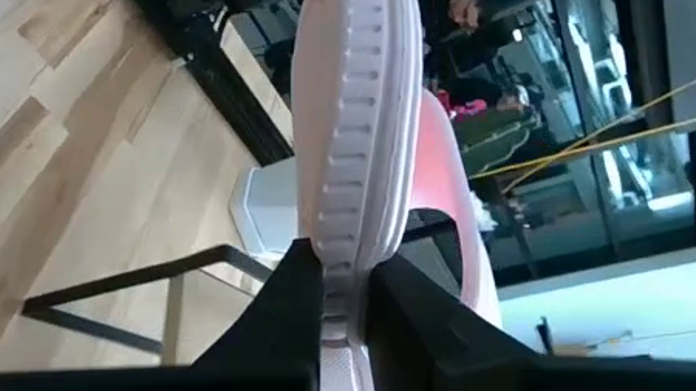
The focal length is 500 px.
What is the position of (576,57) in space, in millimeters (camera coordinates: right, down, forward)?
(1805, -1102, 4141)

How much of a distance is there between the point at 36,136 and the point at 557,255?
5.926m

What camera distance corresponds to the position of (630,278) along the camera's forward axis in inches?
212.34

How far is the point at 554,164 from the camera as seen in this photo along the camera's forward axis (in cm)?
496.0

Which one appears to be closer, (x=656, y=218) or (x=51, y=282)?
(x=51, y=282)

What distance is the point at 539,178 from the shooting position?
5049mm

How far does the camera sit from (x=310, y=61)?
102 mm

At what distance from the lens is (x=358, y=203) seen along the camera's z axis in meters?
0.096

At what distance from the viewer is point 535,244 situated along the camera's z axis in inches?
220.88

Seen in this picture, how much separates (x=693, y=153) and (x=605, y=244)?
1263 millimetres

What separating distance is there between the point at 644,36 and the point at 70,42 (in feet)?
14.549

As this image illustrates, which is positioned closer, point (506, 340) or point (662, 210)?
point (506, 340)

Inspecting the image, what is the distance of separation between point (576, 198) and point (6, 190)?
5432 mm

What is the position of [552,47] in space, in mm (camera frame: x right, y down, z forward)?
(1604, -1177, 4081)

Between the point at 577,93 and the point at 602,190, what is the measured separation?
1.221 meters

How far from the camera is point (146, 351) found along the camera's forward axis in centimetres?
43.6

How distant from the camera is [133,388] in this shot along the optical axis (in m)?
0.034

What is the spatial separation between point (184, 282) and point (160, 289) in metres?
0.206

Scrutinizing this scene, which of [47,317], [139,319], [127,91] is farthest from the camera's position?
[127,91]

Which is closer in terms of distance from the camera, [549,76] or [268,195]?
[268,195]

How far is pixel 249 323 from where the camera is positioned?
6.9 centimetres

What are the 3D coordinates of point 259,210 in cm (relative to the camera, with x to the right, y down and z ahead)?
(-11.1, 1.9, 61.4)

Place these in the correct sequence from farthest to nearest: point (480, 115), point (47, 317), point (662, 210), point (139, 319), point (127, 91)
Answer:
point (662, 210) → point (480, 115) → point (127, 91) → point (139, 319) → point (47, 317)
